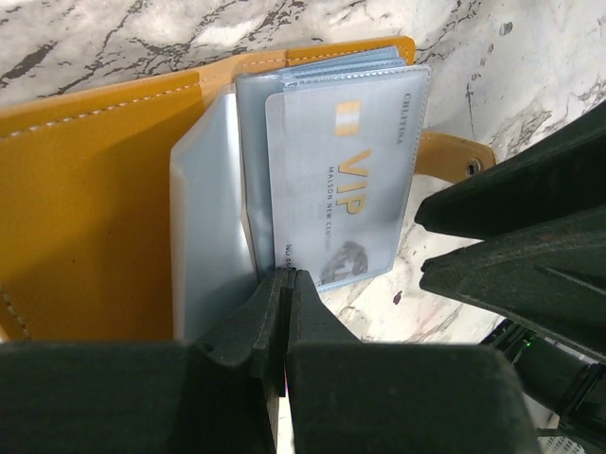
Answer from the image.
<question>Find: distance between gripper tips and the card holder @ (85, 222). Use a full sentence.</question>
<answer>The separation between the fingertips and the card holder @ (85, 222) measures 7.7cm.</answer>
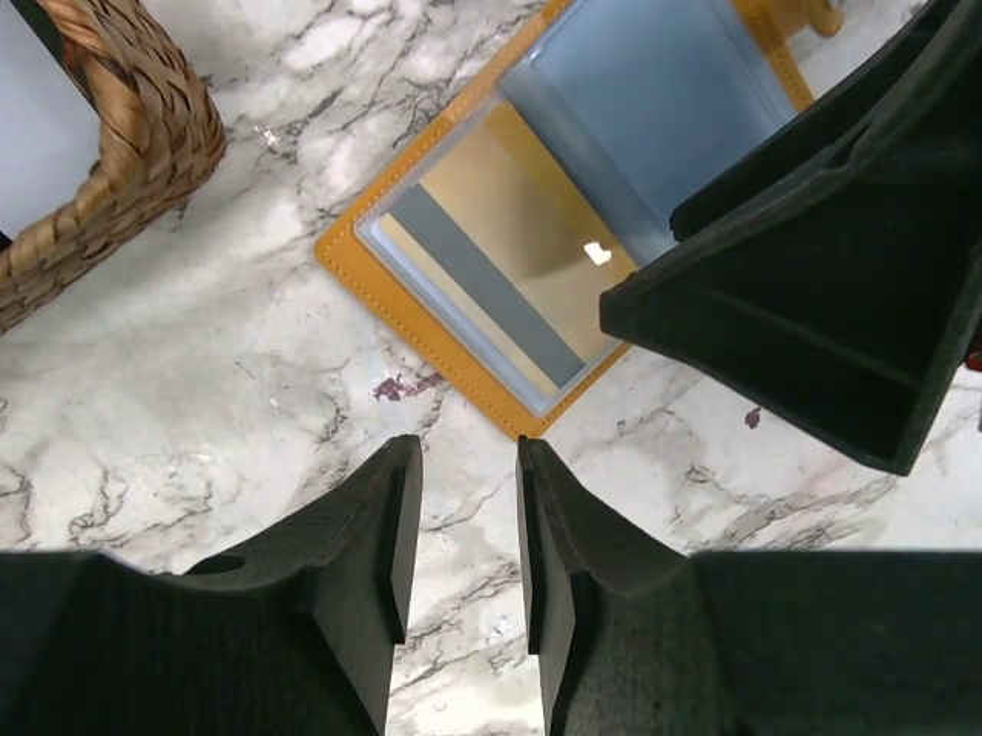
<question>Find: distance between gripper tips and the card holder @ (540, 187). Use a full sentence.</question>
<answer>The separation between the fingertips and the card holder @ (540, 187) measures 9.0cm.</answer>
